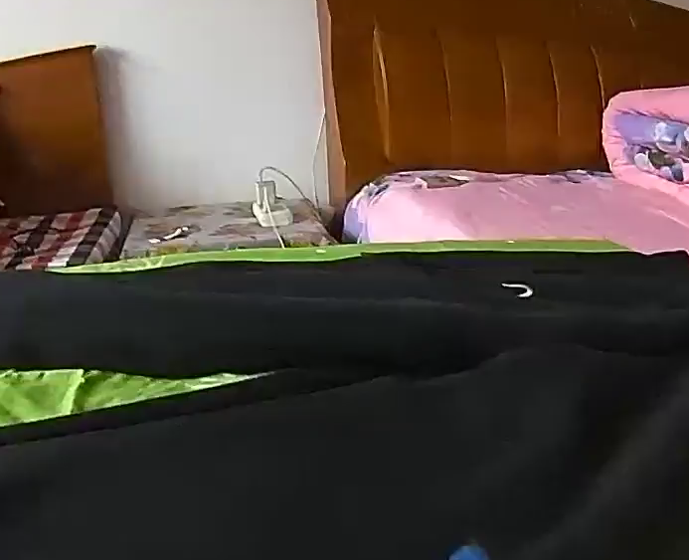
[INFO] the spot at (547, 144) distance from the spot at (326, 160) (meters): 0.65
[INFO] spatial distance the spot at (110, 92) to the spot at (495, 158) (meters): 1.07
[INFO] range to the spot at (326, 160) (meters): 1.77
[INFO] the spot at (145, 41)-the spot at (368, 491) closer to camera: spot at (368, 491)
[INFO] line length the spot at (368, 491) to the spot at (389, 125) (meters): 1.45
